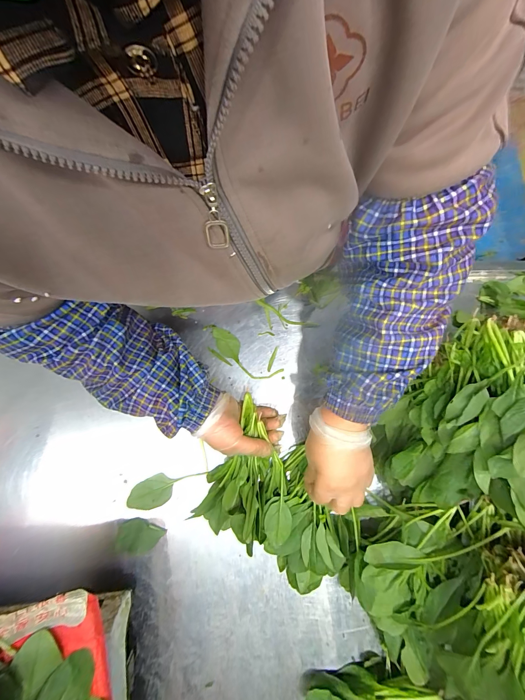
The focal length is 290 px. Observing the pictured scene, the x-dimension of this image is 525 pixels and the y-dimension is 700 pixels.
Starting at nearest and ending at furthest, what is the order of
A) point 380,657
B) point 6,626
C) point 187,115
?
point 187,115
point 6,626
point 380,657

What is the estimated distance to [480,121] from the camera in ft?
0.635

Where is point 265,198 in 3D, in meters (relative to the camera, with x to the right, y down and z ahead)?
(0.002, -0.101, 0.193)

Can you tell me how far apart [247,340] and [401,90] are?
0.352 m

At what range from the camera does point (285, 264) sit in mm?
241

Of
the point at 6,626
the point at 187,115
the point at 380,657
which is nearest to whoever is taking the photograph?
the point at 187,115

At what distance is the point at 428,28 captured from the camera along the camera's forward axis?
136 mm

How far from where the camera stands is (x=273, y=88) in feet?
0.466

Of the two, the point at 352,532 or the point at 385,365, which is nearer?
the point at 385,365

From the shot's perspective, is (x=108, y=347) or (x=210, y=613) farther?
(x=210, y=613)

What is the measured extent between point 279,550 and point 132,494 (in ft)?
0.734

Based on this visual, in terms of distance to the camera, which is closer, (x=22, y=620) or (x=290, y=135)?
(x=290, y=135)

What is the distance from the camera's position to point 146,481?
428mm

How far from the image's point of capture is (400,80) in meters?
0.158

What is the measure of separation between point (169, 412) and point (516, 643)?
15.83 inches

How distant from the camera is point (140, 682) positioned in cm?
38.4

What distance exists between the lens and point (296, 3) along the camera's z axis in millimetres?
117

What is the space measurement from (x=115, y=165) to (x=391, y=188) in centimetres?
20.3

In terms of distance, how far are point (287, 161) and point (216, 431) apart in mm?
300

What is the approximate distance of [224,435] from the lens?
1.222 ft

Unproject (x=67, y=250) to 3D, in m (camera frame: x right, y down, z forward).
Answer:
(-0.135, -0.069, 0.201)

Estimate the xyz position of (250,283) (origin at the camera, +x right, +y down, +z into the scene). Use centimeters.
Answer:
(-1.1, -5.9, 25.6)

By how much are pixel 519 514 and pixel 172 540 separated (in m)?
0.419
